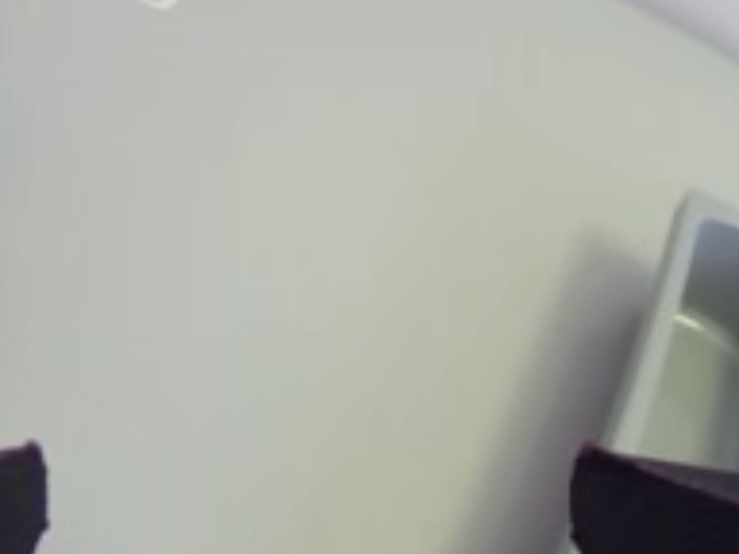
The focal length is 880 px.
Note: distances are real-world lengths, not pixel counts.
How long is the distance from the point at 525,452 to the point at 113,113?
0.755 feet

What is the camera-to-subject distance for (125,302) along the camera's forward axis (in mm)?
316

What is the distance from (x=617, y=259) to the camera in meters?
0.417

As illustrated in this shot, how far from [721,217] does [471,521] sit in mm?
175

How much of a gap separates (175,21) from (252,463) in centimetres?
25.2

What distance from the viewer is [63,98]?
1.226 feet

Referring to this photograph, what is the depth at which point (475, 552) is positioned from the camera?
11.55 inches

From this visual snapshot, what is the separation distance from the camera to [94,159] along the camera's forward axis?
1.170 ft

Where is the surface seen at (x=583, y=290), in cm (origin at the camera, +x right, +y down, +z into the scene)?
(9.9, 0.7, 39.6)

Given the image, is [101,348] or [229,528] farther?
[101,348]

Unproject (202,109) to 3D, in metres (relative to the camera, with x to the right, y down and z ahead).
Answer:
(-0.077, -0.078, 0.396)

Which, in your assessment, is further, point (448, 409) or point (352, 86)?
point (352, 86)

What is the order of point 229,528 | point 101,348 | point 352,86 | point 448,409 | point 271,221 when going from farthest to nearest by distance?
point 352,86
point 271,221
point 448,409
point 101,348
point 229,528

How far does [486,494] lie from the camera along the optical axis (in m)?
0.311

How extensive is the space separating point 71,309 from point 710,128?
1.359ft

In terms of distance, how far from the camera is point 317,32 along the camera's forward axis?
0.466m

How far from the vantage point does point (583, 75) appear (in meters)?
0.523

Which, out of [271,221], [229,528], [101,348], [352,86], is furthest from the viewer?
[352,86]

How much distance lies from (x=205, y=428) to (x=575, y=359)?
0.163m

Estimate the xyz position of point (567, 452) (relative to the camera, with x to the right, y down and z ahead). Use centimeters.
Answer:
(7.8, 6.9, 33.3)

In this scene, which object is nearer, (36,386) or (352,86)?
(36,386)

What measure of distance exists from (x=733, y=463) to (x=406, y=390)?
0.150 meters

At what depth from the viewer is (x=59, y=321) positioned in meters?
0.301
